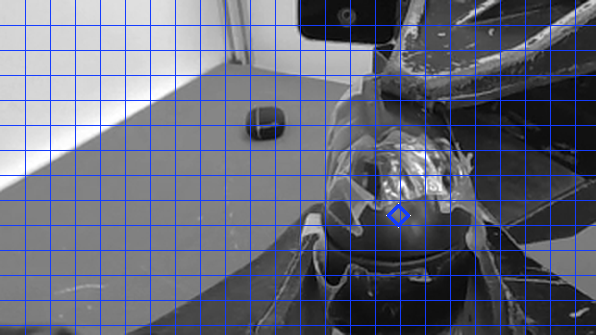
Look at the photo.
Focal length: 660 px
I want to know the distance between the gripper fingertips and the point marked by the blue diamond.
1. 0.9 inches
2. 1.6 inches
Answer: 2.
